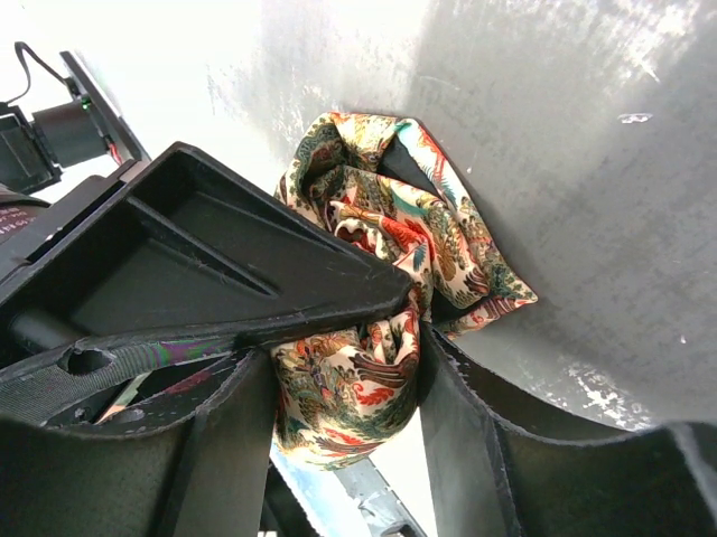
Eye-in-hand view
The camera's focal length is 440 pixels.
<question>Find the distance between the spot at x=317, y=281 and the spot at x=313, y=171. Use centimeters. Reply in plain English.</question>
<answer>Taking depth into account, the spot at x=317, y=281 and the spot at x=313, y=171 are 4.0 cm apart.</answer>
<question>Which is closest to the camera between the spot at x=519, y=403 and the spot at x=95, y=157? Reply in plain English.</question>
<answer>Checking the spot at x=519, y=403 against the spot at x=95, y=157, the one with less depth is the spot at x=519, y=403.</answer>
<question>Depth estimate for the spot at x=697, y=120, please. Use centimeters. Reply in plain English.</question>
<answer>Along the camera's viewing axis, the spot at x=697, y=120 is 6.6 cm out.</answer>
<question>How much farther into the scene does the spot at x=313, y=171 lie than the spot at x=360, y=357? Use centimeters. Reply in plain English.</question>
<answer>The spot at x=313, y=171 sits deeper in the scene than the spot at x=360, y=357, by 3.0 cm.</answer>
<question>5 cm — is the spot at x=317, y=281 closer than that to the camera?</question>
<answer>nope</answer>
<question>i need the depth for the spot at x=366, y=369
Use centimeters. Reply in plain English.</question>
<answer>The spot at x=366, y=369 has a depth from the camera of 10.7 cm.</answer>
